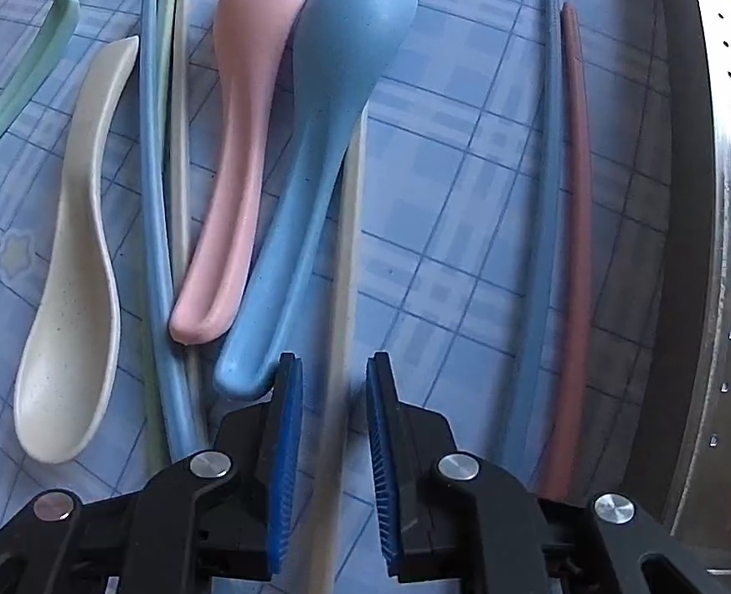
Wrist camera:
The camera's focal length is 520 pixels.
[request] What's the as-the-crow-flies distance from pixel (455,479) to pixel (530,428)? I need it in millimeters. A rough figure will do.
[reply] 56 mm
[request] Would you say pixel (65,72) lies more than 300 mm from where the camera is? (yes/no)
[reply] no
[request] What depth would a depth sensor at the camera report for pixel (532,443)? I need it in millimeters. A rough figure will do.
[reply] 126 mm
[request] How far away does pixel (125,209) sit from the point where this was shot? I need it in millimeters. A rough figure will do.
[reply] 150 mm
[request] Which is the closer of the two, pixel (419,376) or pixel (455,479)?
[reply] pixel (455,479)
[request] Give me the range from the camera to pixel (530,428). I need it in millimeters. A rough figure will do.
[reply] 127 mm
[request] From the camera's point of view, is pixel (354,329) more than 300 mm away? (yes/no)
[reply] no
